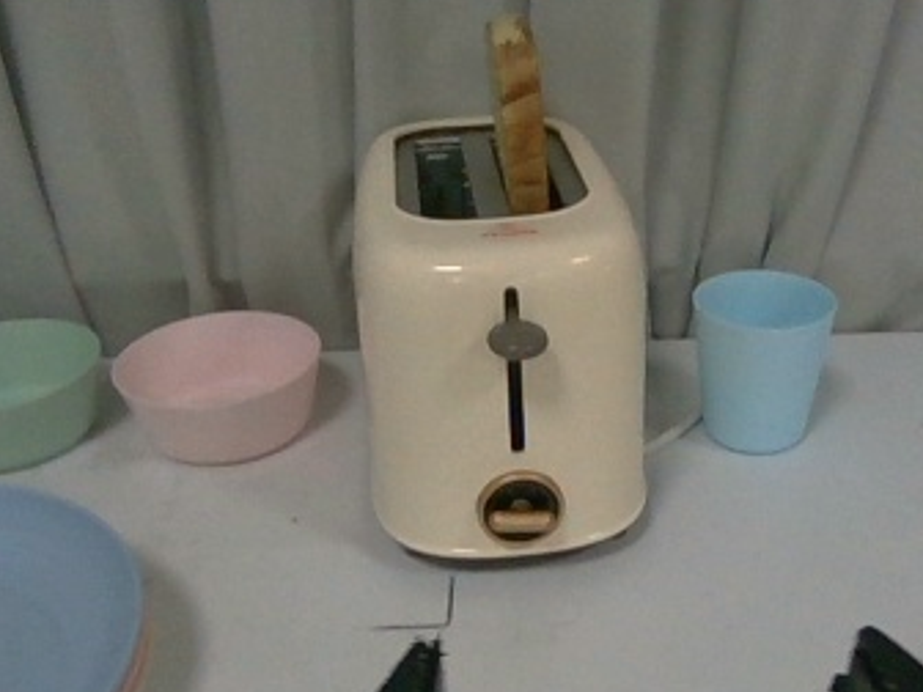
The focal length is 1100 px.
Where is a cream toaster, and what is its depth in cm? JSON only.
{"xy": [501, 322], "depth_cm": 45.4}
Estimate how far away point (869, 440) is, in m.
0.62
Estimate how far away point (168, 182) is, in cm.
65.3
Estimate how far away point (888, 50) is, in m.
0.62
